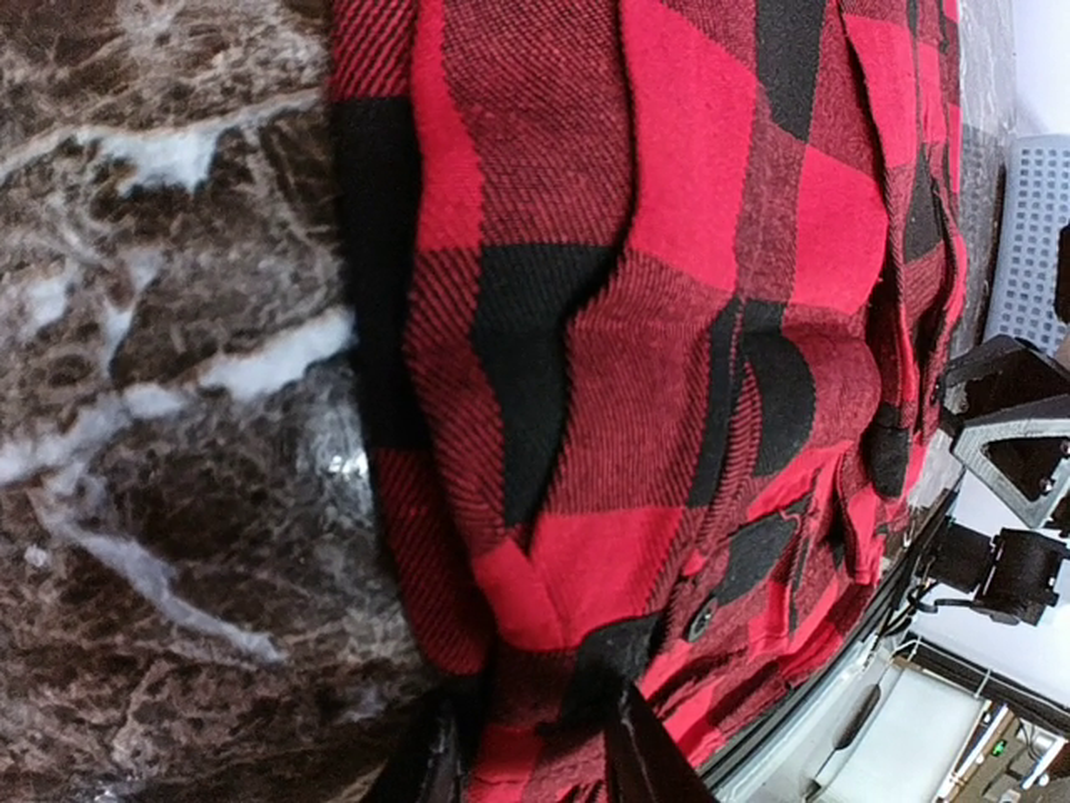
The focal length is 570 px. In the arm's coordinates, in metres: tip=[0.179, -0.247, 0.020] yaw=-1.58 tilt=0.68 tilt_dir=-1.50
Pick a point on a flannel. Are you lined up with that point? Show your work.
Flannel: pixel (652, 233)
Spot straight below the gripper: (534, 707)
Offset right in the picture ≈ 0.015 m
Offset up in the picture ≈ 0.079 m
Picture right, in the arm's axes = (cos(yaw), sin(yaw)) = (cos(-1.58), sin(-1.58)) = (-0.009, -1.000)
Picture up, in the arm's axes = (-sin(yaw), cos(yaw)) = (1.000, -0.009)
Move = offset right * picture right + offset up * picture up = 0.015 * (-0.009, -1.000) + 0.079 * (1.000, -0.009) = (0.079, -0.016) m
Target = tip + move = (0.179, -0.247) + (0.079, -0.016) = (0.258, -0.263) m
Length of the move = sqrt(0.079^2 + (-0.016)^2) = 0.081 m
Lined up (within 0.02 m)? 0.081 >= 0.02, so no
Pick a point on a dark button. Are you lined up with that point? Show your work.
Dark button: pixel (704, 618)
Spot straight below the gripper: (534, 707)
Offset right in the picture ≈ 0.048 m
Offset up in the picture ≈ -0.007 m, ignoring height (the point only appears above the landing spot because of the viewpoint)
Picture right, in the arm's axes = (cos(yaw), sin(yaw)) = (cos(-1.58), sin(-1.58)) = (-0.009, -1.000)
Picture up, in the arm's axes = (-sin(yaw), cos(yaw)) = (1.000, -0.009)
Move = offset right * picture right + offset up * picture up = 0.048 * (-0.009, -1.000) + (-0.007) * (1.000, -0.009) = (-0.007, -0.048) m
Target = tip + move = (0.179, -0.247) + (-0.007, -0.048) = (0.172, -0.295) m
Length of the move = sqrt((-0.007)^2 + (-0.048)^2) = 0.049 m
Lined up (within 0.02 m)? 0.049 >= 0.02, so no
